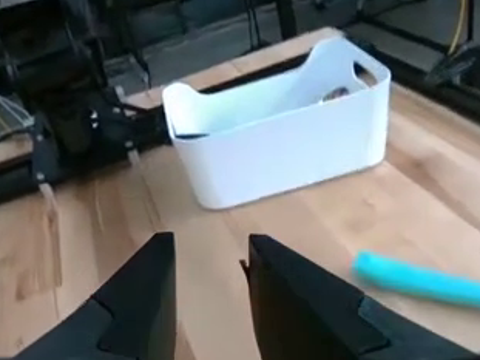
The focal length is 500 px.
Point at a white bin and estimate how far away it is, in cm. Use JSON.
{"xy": [269, 139], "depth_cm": 42.4}
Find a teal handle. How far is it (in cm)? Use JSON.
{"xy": [423, 281], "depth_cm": 32.0}
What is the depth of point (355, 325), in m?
0.065
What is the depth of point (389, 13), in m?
2.969
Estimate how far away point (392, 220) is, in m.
0.390
